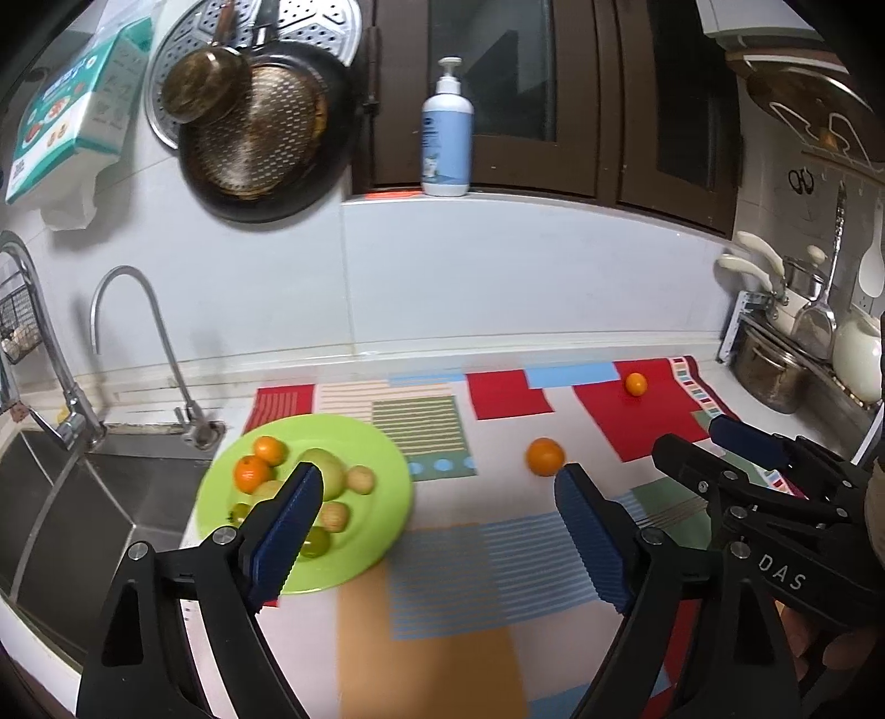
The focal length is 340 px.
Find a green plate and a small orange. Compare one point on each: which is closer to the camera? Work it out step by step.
Green plate: at (379, 515), depth ≈ 27.6 cm
Small orange: at (545, 458), depth ≈ 31.6 cm
Depths: 27.6 < 31.6
Closer: green plate
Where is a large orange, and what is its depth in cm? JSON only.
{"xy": [250, 470], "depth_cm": 28.1}
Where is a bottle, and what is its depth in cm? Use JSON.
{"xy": [447, 113], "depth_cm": 30.4}
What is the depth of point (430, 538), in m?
0.271
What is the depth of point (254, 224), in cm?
33.6
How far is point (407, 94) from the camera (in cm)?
33.0
